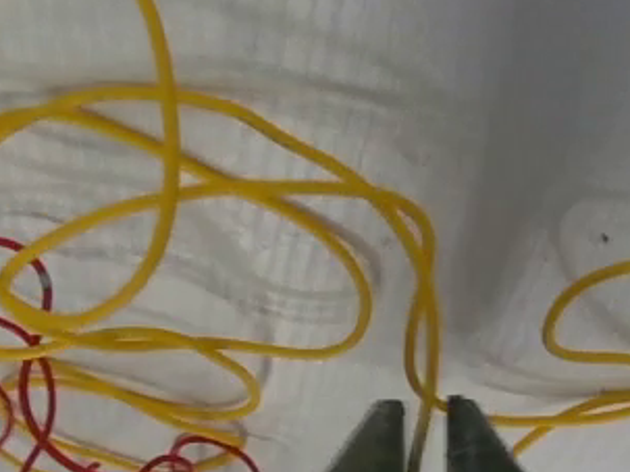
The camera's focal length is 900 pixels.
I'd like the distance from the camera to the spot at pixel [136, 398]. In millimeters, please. 181
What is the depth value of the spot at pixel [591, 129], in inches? 4.7
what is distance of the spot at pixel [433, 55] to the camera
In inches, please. 4.6
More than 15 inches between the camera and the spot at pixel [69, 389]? No
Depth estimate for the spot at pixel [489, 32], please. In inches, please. 4.5
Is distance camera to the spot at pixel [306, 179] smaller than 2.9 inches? No
